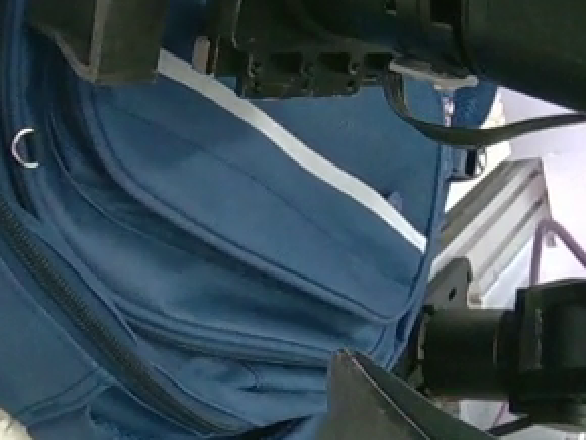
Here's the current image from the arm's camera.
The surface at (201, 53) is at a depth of 8.5 inches.
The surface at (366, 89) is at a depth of 15.1 inches.
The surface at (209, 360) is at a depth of 12.1 inches.
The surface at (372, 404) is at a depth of 4.7 inches.
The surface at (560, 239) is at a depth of 32.7 inches.
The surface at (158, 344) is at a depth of 11.4 inches.
